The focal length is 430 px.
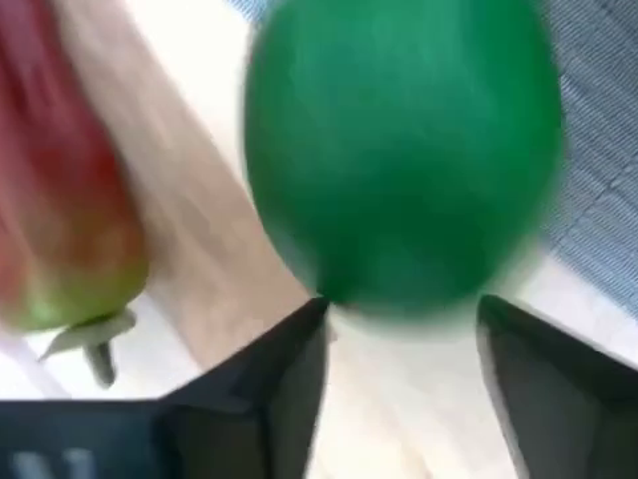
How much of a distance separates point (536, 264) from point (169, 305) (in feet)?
0.38

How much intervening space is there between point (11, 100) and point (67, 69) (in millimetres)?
19

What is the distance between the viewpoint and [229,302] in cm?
13.8

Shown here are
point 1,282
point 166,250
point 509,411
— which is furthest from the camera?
point 166,250

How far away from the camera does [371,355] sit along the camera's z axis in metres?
0.14

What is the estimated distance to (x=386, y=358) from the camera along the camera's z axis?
0.446 feet

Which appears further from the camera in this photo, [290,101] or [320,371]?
[290,101]

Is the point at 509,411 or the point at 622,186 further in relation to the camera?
the point at 622,186

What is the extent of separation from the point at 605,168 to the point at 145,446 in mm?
133

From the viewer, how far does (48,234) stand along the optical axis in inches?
4.32

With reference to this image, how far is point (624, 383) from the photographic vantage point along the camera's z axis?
5.8cm

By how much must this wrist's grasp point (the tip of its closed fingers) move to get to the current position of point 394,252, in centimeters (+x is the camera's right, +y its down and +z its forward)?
(0.0, -1.5, 1.1)

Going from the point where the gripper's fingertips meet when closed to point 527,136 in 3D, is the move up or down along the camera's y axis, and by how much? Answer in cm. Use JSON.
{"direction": "up", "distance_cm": 4.8}

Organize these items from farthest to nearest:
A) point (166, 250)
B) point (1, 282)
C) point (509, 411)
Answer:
point (166, 250) > point (1, 282) > point (509, 411)

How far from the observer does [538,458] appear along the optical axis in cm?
7.2

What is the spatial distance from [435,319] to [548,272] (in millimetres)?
38

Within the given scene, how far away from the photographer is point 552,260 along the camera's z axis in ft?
0.41

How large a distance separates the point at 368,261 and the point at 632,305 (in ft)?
0.28

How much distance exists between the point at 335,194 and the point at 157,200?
56mm

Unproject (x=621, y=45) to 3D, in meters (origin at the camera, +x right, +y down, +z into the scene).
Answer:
(0.085, -0.054, 0.113)

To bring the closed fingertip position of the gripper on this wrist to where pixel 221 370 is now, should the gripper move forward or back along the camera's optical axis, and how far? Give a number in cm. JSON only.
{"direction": "back", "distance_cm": 3.8}

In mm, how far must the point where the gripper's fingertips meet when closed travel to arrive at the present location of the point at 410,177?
37

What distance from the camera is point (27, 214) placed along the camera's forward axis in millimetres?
109

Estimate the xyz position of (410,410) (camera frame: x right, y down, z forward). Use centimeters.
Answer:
(3.0, 5.6, 13.8)

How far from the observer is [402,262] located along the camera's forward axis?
11.9cm

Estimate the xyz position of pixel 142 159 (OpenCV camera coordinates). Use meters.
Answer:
(-0.052, -0.024, 0.133)
